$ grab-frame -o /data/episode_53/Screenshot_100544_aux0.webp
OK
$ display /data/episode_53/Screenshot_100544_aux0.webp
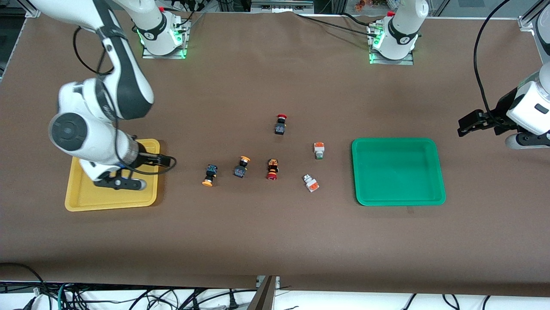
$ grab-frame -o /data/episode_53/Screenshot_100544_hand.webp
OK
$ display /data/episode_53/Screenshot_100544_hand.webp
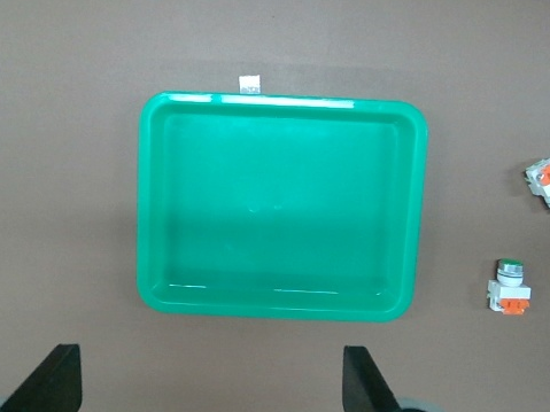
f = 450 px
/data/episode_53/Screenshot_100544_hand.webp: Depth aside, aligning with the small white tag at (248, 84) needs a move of 18 millimetres right and 153 millimetres up.
